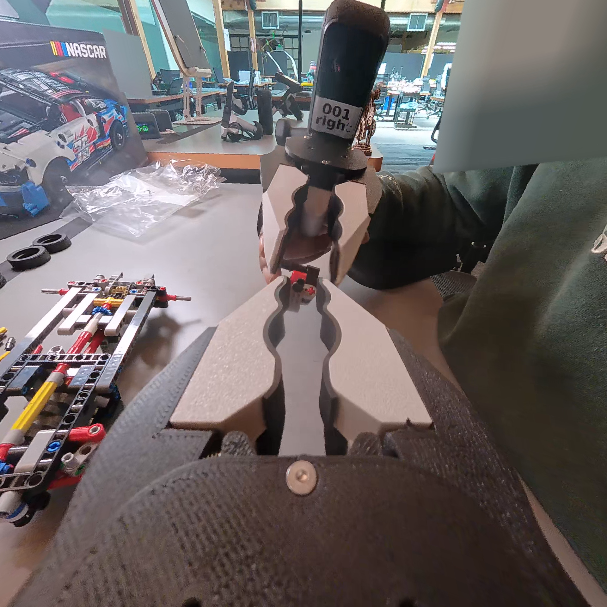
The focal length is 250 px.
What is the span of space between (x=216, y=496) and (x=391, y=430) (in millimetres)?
41

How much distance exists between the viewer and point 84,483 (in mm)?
52

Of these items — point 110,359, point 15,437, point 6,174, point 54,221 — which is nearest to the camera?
point 15,437

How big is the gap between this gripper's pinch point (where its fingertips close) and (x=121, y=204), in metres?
0.48

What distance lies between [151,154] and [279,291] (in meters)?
0.70

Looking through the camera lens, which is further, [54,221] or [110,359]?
[54,221]

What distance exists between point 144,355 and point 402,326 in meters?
0.27

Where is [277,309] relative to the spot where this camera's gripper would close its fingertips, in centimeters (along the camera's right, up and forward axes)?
(-1.1, -1.7, -4.7)

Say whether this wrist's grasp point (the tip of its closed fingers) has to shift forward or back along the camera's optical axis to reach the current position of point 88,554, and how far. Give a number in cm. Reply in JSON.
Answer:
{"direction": "back", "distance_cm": 11.2}

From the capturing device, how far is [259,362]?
8.1 cm

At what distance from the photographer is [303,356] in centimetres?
25.1

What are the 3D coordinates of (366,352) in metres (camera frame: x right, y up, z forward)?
(0.021, -0.016, 0.085)

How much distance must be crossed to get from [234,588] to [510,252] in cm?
27.9

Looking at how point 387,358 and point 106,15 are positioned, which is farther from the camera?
point 106,15

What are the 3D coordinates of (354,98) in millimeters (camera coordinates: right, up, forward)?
(39, 159, 198)

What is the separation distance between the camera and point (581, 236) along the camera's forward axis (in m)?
0.18

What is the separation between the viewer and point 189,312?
295 millimetres

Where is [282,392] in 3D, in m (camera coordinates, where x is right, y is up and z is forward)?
(-0.017, -0.070, 0.202)

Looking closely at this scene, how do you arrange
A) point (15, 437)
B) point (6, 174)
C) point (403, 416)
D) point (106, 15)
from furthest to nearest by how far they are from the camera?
point (106, 15) > point (6, 174) > point (15, 437) > point (403, 416)

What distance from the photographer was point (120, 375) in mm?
232

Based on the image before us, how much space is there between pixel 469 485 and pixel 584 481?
0.17 metres

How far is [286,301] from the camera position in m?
0.13

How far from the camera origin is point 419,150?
12.492 feet

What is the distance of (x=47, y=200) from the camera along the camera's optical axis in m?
0.45

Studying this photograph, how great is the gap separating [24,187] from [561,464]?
0.74 metres

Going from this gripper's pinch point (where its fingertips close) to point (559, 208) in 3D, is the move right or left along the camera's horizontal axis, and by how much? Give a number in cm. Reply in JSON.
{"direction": "right", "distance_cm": 19.4}

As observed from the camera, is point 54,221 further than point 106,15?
No
